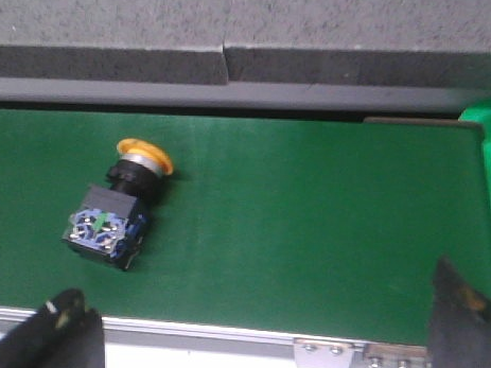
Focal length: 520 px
Query: The green belt at 286,225 sideways from the fingers: how far (millimeters)? Return JSON. Positive means left.
Result: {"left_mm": -18}
Query: Find the depth of the green belt at 286,225. In millimeters, please. Return JSON.
Result: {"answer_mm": 323}
Query: The button at 118,208 is on the left or the right of the end effector? Return JSON.
Result: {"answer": "left"}
Query: Along the approach vector, what's the offset from the TCP to the button at 118,208 (millimeters)? Return JSON.
Result: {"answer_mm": 174}
